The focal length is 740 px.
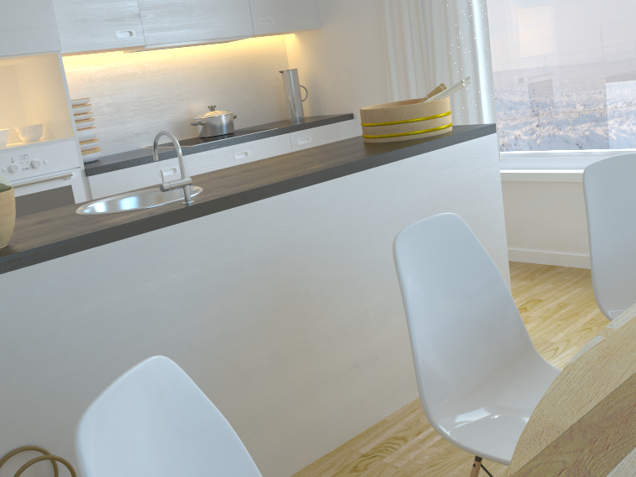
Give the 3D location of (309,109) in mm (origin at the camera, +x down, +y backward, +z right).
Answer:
(-942, -5387, -65)

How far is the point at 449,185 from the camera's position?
292 centimetres

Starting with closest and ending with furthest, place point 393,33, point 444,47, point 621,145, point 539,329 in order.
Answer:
point 539,329
point 621,145
point 444,47
point 393,33

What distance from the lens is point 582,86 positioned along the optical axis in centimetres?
397

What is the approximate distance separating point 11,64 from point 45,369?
9.00 feet

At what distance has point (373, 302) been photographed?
266 centimetres

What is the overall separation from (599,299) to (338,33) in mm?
3346

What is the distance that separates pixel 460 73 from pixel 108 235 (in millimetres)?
2862

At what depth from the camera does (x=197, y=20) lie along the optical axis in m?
4.41

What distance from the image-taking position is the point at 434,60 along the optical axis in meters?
4.37

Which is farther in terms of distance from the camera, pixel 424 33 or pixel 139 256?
pixel 424 33

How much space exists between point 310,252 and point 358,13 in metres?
2.85

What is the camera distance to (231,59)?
5.07m

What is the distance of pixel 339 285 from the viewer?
253cm

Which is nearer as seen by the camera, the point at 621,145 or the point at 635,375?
the point at 635,375

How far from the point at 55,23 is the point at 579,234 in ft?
9.71

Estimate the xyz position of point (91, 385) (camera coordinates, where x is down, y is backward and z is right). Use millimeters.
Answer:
(381, -1927, -590)

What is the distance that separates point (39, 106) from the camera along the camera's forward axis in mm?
3953

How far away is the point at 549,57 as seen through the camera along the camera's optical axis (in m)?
4.06

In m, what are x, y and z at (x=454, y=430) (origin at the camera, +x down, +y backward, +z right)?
(0.41, -1.60, 0.29)

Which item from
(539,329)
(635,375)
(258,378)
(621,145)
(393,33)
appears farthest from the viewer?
(393,33)

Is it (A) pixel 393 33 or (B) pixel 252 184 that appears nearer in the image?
(B) pixel 252 184

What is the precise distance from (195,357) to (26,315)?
524mm
